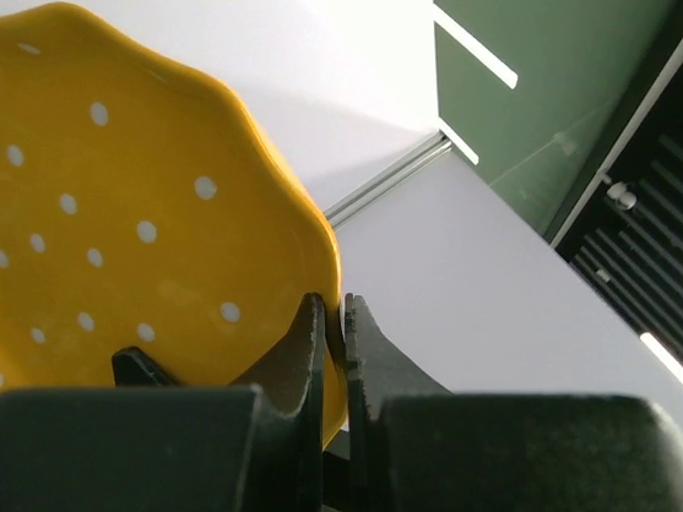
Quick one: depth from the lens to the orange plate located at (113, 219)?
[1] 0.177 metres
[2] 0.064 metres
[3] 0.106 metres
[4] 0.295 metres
1
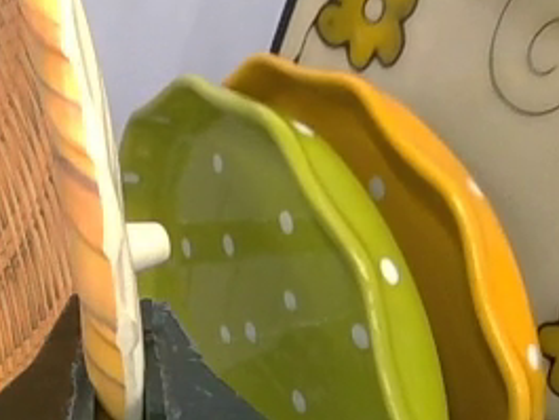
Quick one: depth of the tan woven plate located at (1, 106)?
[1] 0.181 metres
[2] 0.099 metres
1
